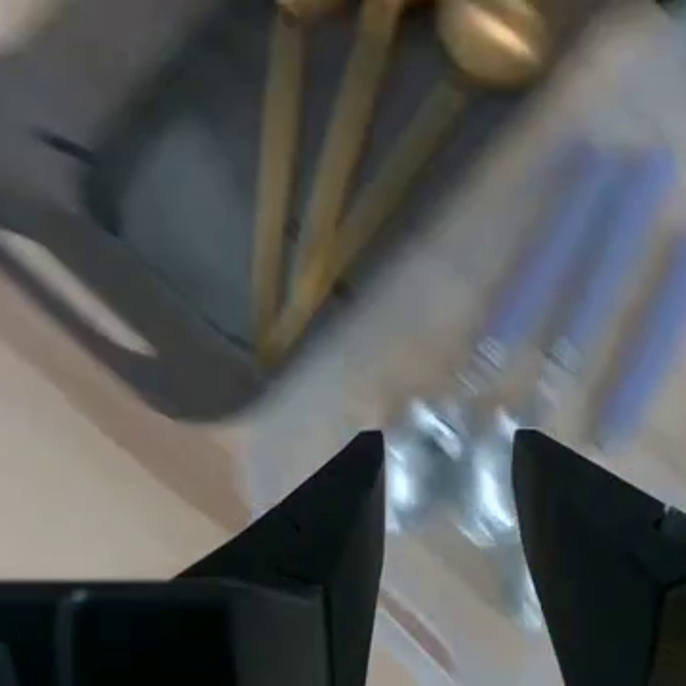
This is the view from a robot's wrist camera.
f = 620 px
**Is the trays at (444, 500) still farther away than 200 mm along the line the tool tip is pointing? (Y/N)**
N

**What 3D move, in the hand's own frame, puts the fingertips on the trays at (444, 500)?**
right 6 mm; down 86 mm; forward 109 mm

